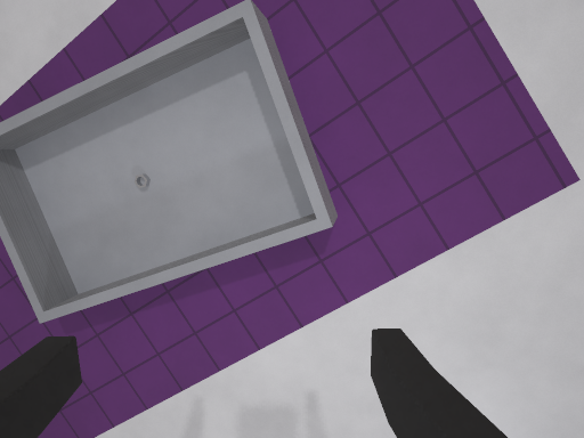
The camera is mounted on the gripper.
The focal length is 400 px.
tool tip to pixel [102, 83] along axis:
0.184 metres
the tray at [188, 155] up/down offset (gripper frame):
up 0.039 metres
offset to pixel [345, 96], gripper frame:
right 0.057 metres; up 0.080 metres; forward 0.190 metres
